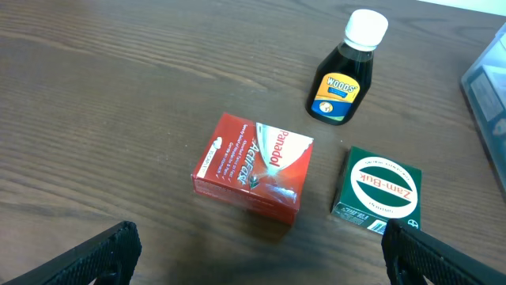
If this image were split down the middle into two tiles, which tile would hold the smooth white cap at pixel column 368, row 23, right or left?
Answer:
Right.
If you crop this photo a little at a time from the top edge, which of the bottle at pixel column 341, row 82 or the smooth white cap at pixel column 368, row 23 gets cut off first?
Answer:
The smooth white cap.
